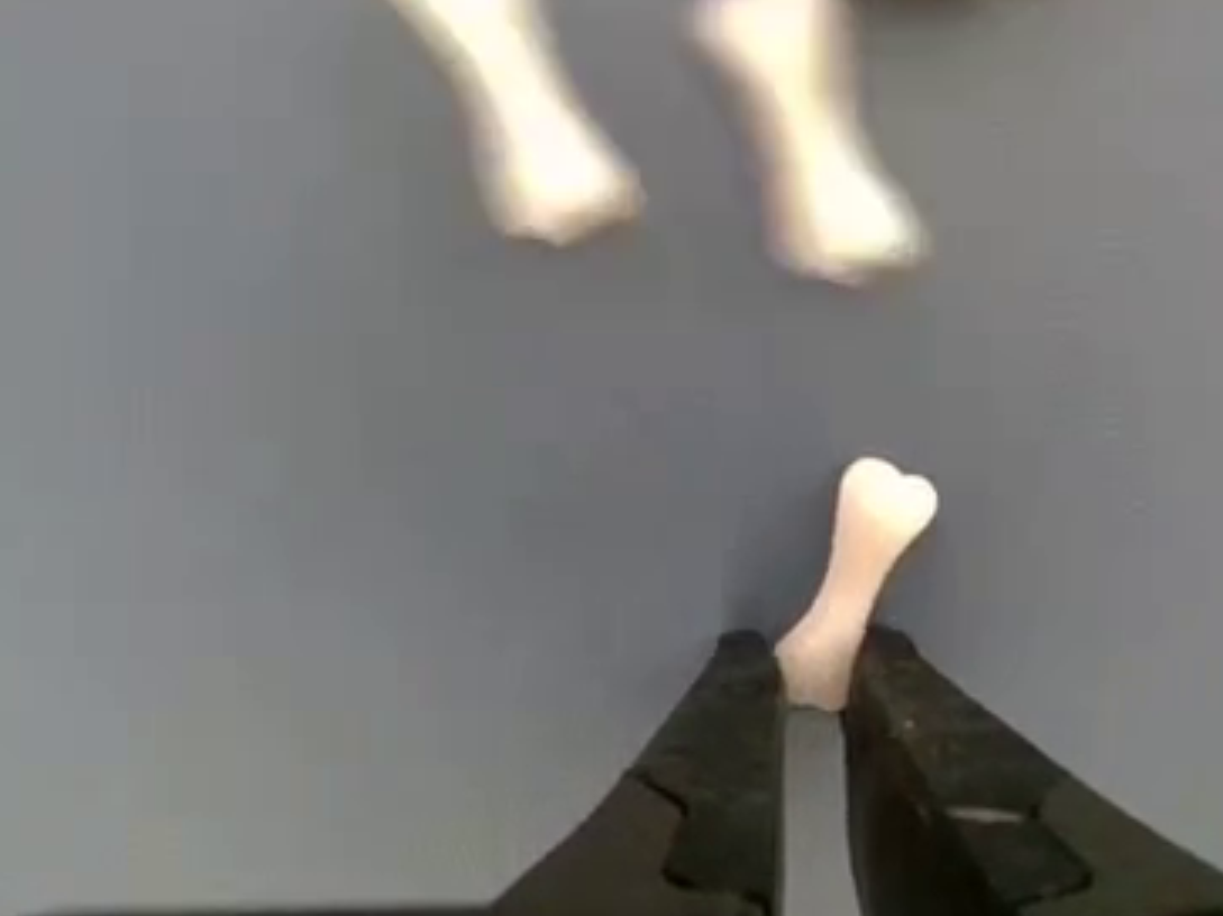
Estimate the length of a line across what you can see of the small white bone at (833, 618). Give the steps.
Real span ≈ 2.4 cm
Edges: (797, 701), (898, 473)
Span in pixels = √((898 − 797)² + (701 − 473)²) = 249 px
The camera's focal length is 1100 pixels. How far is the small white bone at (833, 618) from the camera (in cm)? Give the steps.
Distance from the camera = focal length × real span ÷ span in pixels = 1100 × 2.4 ÷ 249 = 10.6 cm
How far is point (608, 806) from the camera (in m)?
0.07
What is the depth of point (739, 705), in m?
0.09
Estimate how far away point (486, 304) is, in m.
0.10
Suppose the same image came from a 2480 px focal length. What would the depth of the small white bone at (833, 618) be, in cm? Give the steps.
Distance from the camera = focal length × real span ÷ span in pixels = 2480 × 2.4 ÷ 249 = 23.9 cm
